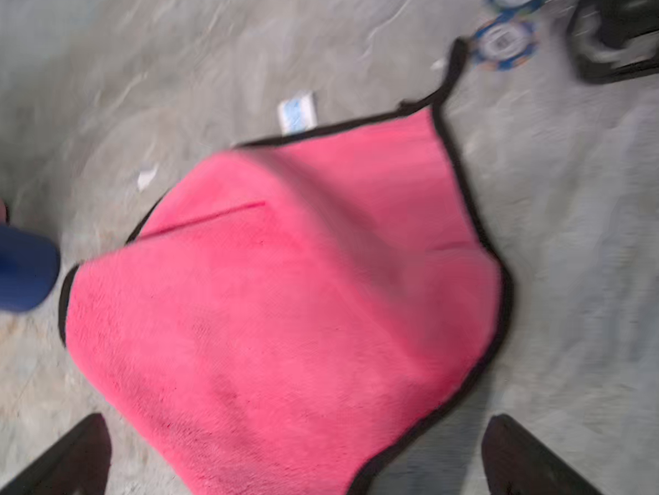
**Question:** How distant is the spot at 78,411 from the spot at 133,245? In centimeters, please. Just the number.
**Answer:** 12.5

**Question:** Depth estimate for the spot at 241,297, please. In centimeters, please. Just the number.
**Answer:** 24.4

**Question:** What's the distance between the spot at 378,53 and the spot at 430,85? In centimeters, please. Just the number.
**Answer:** 5.0

